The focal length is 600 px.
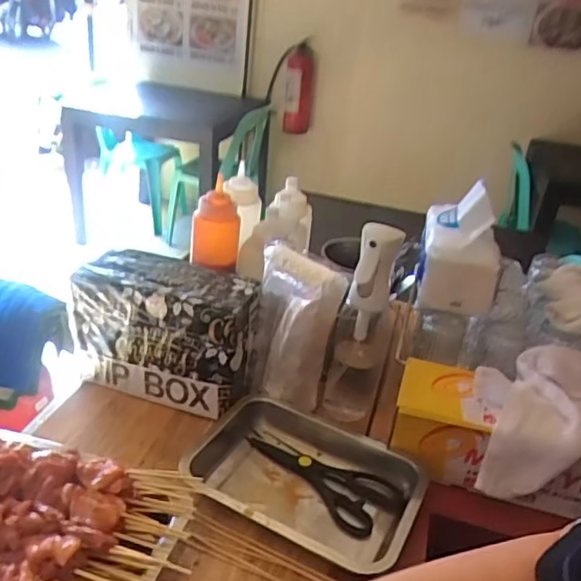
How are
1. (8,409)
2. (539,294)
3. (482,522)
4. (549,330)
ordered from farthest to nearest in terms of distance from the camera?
(8,409), (539,294), (549,330), (482,522)

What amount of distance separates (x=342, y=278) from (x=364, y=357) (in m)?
0.159

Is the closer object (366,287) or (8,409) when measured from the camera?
(366,287)

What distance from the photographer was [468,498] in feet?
2.350

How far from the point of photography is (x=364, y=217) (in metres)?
1.946

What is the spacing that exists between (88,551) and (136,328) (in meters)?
0.326

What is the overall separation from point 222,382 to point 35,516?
0.302 m

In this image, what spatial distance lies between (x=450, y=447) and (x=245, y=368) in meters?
0.281

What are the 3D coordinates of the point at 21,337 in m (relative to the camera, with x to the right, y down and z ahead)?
(-0.627, 0.110, 1.392)

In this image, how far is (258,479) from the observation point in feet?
2.359

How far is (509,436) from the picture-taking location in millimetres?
672

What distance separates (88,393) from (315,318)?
12.54 inches

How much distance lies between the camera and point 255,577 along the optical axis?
608mm

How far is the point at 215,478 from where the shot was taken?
0.713 metres

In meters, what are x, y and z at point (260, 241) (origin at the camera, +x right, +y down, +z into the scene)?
(-0.046, -0.076, 0.918)

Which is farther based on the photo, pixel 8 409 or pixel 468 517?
pixel 8 409

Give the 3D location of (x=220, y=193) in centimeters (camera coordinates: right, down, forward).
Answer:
(-10.2, -14.1, 86.7)

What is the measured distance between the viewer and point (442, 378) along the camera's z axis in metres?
0.759

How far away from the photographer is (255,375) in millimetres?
822

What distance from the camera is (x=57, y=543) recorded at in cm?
47.7

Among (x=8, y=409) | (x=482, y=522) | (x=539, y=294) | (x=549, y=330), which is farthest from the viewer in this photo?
(x=8, y=409)

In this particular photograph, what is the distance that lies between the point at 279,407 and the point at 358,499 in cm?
15.7
